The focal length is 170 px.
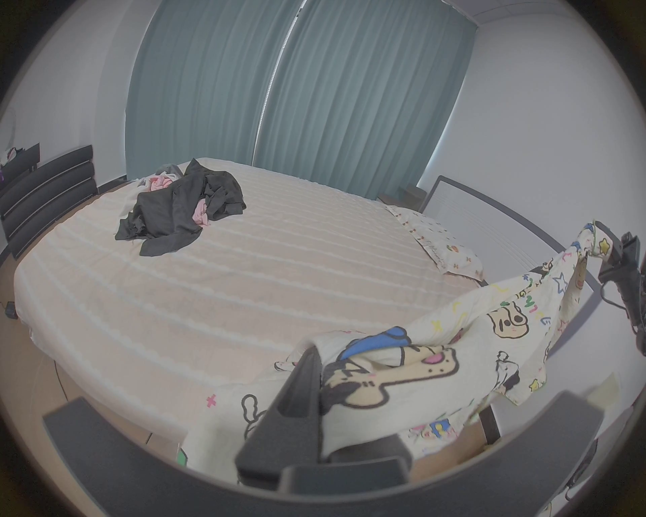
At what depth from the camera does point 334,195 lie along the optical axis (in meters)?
1.167

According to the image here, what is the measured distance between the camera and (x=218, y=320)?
0.881 ft

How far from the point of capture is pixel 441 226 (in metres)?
1.130

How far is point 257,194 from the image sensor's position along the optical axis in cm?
77.4

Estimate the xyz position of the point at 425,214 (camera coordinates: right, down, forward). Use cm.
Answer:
(93.7, -40.1, 140.3)

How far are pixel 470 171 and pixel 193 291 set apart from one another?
170.7 centimetres

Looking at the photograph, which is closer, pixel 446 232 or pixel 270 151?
pixel 446 232

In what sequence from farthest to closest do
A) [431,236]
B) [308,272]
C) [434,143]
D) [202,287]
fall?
[434,143] > [431,236] > [308,272] > [202,287]

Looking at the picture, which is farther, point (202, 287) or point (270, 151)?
point (270, 151)

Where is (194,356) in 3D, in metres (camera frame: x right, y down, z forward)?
(-0.193, 0.148, 0.207)

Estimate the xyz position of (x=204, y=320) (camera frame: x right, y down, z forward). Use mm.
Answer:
(-204, 108, 258)

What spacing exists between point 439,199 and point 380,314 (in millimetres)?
1388

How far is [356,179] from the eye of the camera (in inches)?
63.72

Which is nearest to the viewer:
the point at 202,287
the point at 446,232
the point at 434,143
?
the point at 202,287

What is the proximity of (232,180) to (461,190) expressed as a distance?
150.1cm

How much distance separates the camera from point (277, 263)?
439mm

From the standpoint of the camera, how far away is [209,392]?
176 mm

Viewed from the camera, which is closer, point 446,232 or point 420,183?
point 446,232

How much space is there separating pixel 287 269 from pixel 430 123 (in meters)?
1.951

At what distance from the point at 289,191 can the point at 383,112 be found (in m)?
1.218

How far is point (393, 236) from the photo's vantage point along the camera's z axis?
2.834 ft

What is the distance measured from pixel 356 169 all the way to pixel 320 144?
0.414m

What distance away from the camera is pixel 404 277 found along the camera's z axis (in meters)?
0.574
